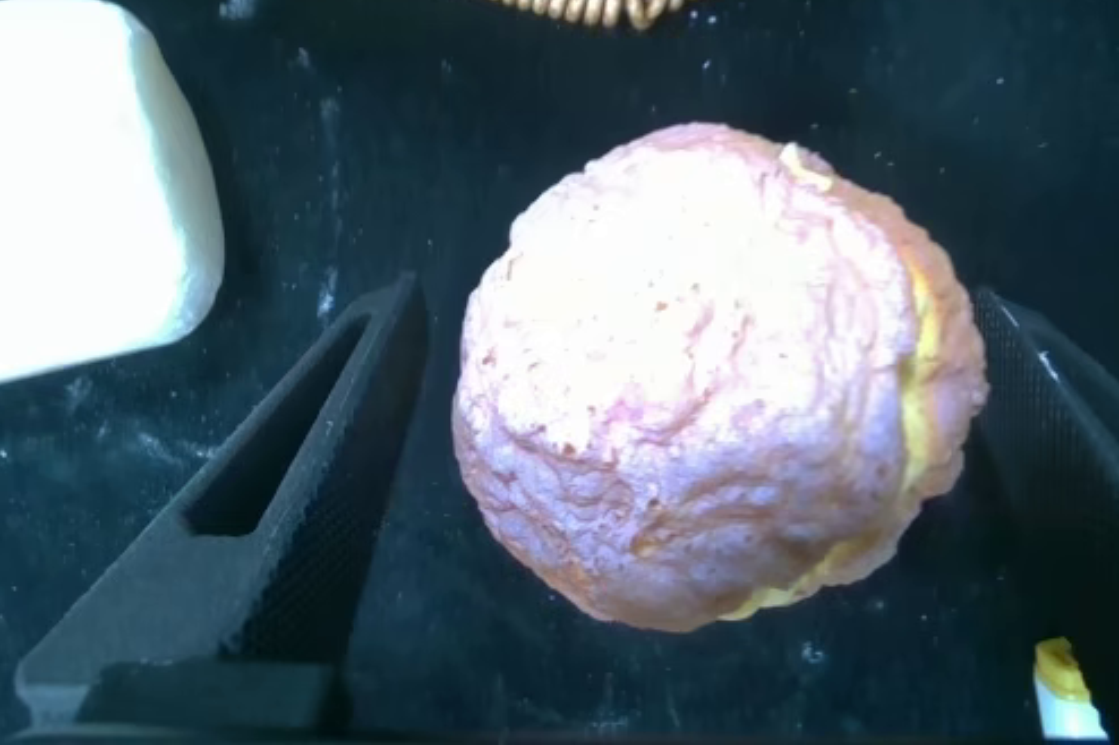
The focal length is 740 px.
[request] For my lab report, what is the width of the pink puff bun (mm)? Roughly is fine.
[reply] About 65 millimeters, judging by the image.
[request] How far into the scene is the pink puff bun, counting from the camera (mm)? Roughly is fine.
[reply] Its depth is about 81 millimeters.
